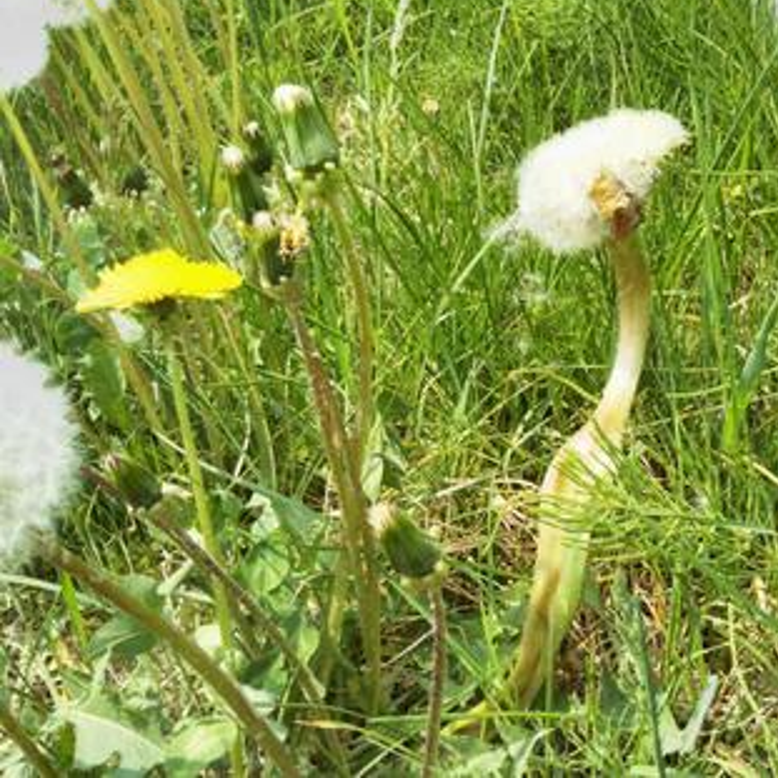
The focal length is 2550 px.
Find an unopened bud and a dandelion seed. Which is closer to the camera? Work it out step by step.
Unopened bud: pixel (306, 131), depth ≈ 60.8 cm
Dandelion seed: pixel (591, 178), depth ≈ 67.1 cm
Depths: 60.8 < 67.1
Answer: unopened bud
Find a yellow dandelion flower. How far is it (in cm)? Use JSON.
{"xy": [158, 281], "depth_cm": 59.1}
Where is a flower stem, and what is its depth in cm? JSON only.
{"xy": [581, 481], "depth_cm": 65.6}
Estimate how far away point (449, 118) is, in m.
0.906
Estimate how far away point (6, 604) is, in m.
0.766
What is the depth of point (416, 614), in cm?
72.7
